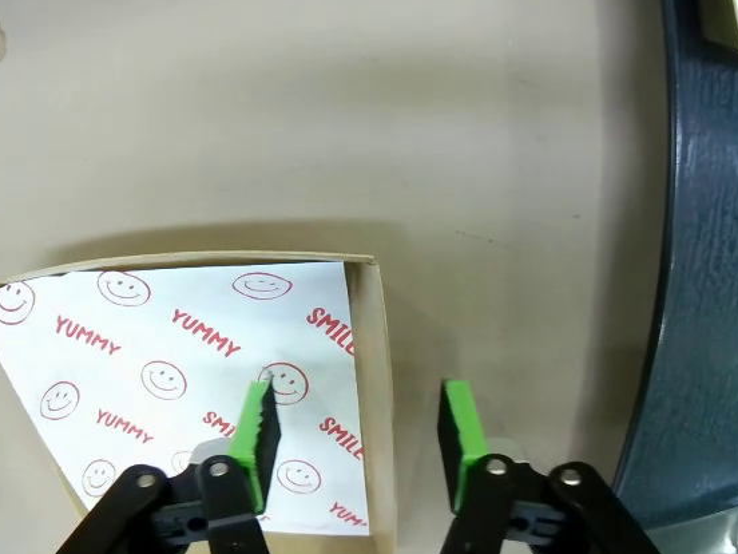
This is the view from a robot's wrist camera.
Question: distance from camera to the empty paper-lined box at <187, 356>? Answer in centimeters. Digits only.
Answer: 15.9

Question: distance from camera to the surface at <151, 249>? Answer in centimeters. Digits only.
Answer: 15.4

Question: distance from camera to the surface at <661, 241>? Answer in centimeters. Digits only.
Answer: 14.3

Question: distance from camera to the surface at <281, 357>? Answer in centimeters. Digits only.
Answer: 16.3

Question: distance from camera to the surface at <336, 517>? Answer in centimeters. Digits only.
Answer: 18.7

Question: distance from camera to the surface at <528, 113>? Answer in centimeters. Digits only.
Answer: 13.5

